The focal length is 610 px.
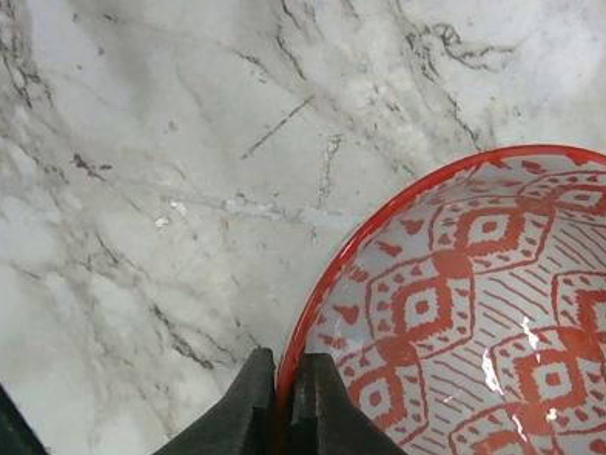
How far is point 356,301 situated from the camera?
15.8cm

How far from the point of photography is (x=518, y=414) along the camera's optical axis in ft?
0.557

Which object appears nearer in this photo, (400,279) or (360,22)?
(400,279)

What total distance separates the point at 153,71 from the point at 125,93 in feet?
0.041

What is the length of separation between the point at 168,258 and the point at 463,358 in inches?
4.22

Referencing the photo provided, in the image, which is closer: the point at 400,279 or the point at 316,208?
the point at 400,279

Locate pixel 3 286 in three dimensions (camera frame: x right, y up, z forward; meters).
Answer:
(-0.109, -0.022, 0.222)

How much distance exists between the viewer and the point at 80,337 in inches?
8.62

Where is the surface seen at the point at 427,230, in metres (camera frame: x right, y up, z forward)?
(0.033, -0.001, 0.160)

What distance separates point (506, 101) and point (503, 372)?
9.0 cm

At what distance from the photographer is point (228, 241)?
0.700 feet

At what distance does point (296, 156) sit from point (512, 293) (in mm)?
86

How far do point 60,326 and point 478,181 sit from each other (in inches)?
6.16

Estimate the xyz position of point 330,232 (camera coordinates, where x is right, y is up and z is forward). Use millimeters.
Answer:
(10, -2, 209)

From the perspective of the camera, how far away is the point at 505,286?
16.9 cm

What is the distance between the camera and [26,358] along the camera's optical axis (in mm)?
221

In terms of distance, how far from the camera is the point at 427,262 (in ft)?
0.536

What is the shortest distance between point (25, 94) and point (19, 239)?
52 mm

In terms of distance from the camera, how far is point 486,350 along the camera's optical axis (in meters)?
0.171

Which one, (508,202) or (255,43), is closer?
(508,202)

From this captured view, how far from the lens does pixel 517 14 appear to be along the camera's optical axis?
0.204m
